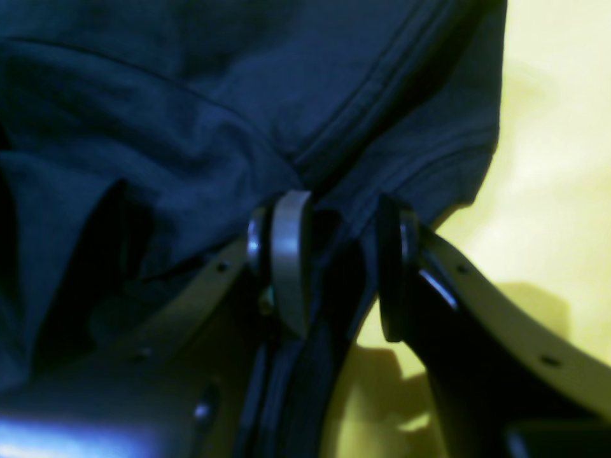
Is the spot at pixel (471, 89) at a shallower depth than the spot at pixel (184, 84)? Yes
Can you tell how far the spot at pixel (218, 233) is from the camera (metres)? Roughly 0.130 m.
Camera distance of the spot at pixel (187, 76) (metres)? That's 0.140 m.
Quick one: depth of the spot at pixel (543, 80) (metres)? 0.117 m.
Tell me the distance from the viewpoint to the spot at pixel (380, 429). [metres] It's 0.124 m away.
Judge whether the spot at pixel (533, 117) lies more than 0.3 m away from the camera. No
